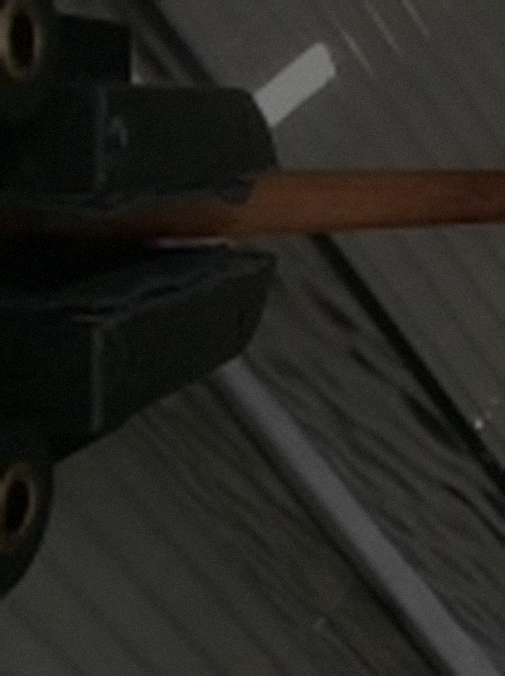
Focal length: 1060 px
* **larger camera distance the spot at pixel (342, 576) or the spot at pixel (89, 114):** spot at pixel (342, 576)
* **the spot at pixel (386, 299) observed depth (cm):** 26.2
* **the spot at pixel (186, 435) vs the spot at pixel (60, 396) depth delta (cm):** 12.1
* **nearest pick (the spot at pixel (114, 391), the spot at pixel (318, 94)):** spot at pixel (114, 391)
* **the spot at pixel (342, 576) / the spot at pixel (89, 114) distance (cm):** 12.7
